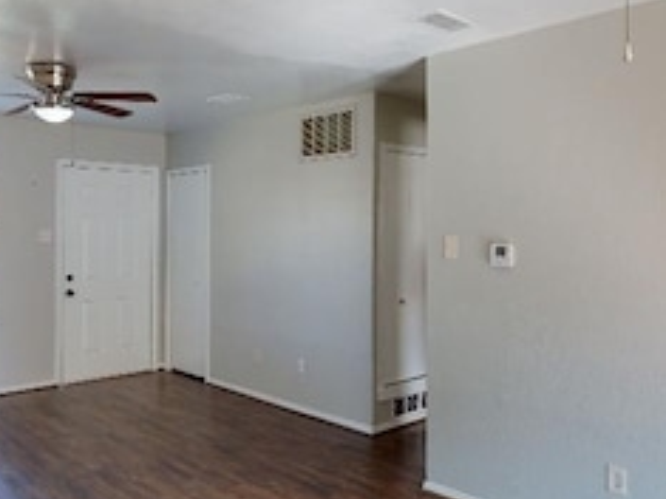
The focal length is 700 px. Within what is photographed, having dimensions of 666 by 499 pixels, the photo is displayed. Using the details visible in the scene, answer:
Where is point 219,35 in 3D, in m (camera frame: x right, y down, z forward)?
(-0.57, -1.10, 3.73)

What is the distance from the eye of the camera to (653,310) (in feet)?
9.79

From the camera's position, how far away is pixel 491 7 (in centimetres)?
315

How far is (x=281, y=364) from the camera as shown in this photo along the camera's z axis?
5.90 m

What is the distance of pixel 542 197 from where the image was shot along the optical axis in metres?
3.42

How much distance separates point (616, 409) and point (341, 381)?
100 inches

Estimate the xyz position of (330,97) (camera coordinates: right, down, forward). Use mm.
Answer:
(-2, -1131, 5374)

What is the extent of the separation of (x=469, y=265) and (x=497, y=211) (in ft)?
1.12

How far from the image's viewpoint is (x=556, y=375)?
3.34 meters

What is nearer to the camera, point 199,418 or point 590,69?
point 590,69

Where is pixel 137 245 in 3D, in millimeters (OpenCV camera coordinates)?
(-1940, -21, 7145)

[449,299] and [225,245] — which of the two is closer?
[449,299]

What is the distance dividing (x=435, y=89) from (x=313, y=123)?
1802 millimetres

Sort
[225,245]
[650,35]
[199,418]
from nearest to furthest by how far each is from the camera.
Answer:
[650,35], [199,418], [225,245]

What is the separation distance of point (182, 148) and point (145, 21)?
366 centimetres

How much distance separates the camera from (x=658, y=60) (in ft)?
9.78

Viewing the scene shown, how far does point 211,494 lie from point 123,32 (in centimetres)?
251

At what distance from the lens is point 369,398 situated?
200 inches

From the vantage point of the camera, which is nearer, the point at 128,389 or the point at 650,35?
the point at 650,35

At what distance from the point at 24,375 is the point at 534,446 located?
4812 millimetres

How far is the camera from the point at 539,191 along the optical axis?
11.3 feet

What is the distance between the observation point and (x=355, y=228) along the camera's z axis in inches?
206

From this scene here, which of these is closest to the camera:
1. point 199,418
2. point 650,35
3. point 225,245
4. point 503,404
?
point 650,35
